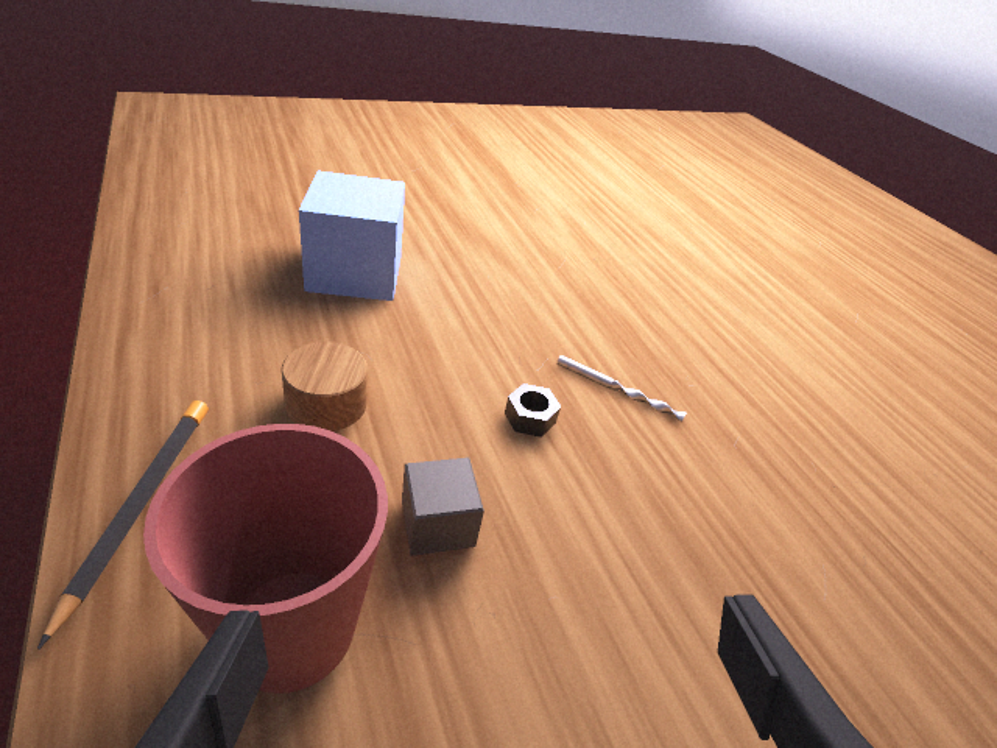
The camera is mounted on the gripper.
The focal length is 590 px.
Measured along the approach axis, the fingertips are short of the drill bit located at (616, 385) by 256 mm.
Measured along the approach axis, the fingertips are short of the cube located at (441, 505) by 135 mm.
Measured along the approach axis, the fingertips are short of the cup located at (273, 541) by 115 mm.
Measured along the approach axis, the fingertips are short of the nut located at (535, 402) by 232 mm.
Measured along the approach axis, the fingertips are short of the pencil located at (123, 521) by 132 mm.
Measured along the approach axis, the fingertips are short of the cylinder located at (324, 385) by 194 mm.
